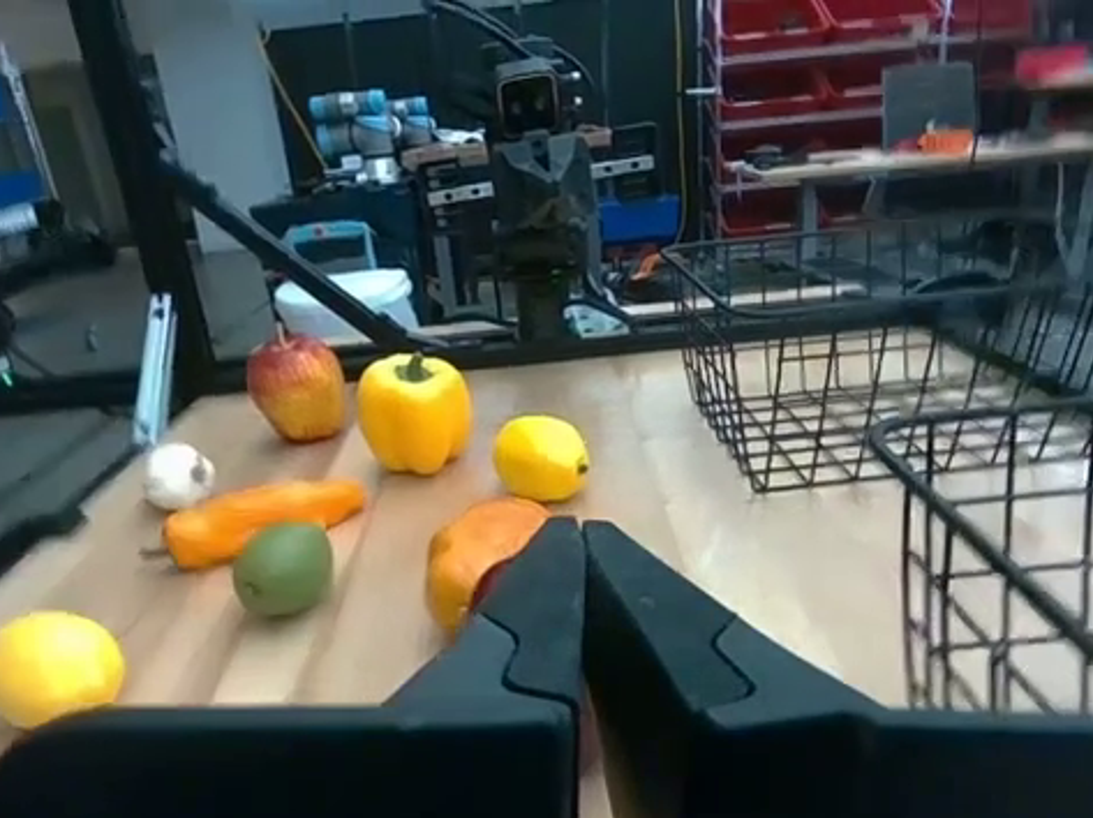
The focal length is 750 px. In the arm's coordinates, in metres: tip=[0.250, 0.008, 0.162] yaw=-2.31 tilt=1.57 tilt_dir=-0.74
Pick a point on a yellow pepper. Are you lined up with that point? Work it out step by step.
Yellow pepper: pixel (414, 414)
Spot straight below the gripper: below the picture
Offset right in the picture ≈ -0.096 m
Offset up in the picture ≈ 0.379 m
Picture right, in the arm's axes = (cos(yaw), sin(yaw)) = (cos(-2.31), sin(-2.31)) = (-0.674, -0.739)
Picture up, in the arm's axes = (-sin(yaw), cos(yaw)) = (0.739, -0.674)
Move = offset right × picture right + offset up × picture up = -0.096 × (-0.674, -0.739) + 0.379 × (0.739, -0.674) = (0.345, -0.185) m
New position = tip + move = (0.250, 0.008) + (0.345, -0.185) = (0.595, -0.177) m
Length of the move = √(0.345² + (-0.185)²) = 0.391 m
Lined up (within 0.02 m)? 0.391 ≥ 0.02, so no
